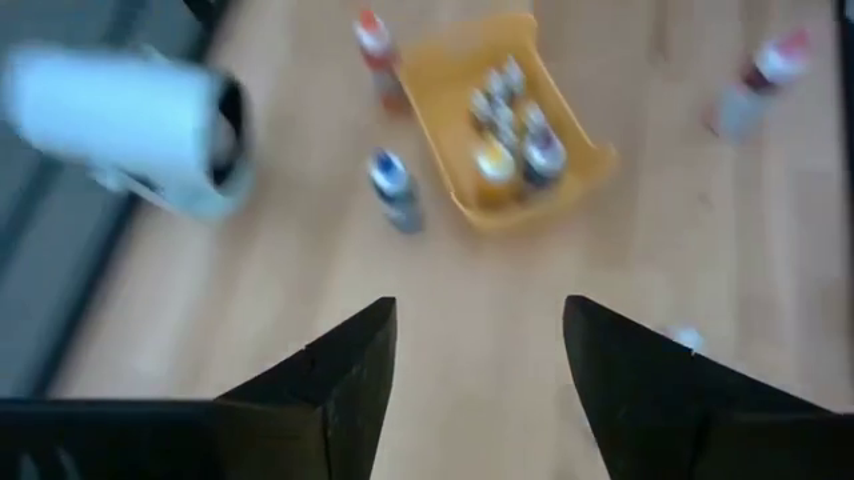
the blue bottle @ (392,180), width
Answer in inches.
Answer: About 1.3in, judging by the image.
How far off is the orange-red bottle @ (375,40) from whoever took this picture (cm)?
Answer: It's 40.6cm away.
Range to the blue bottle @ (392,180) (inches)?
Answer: It's about 14.0in away.
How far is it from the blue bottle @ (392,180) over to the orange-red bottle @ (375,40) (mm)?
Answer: Somewhere around 150mm.
